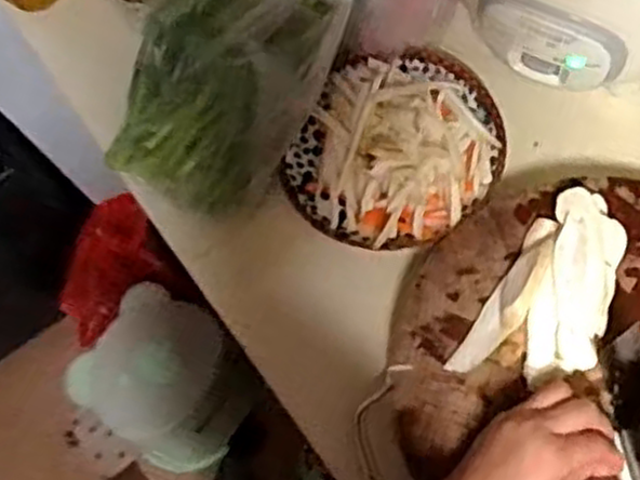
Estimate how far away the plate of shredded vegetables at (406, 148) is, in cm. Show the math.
Edges: (283, 158), (506, 157)
Actual size ≈ 19.0 cm
Apparent size = √((506 − 283)² + (158 − 157)²) = 223 px
Focal length ≈ 790 px
Depth = focal length × actual size ÷ apparent size = 790 × 19.0 ÷ 223 = 67.3 cm
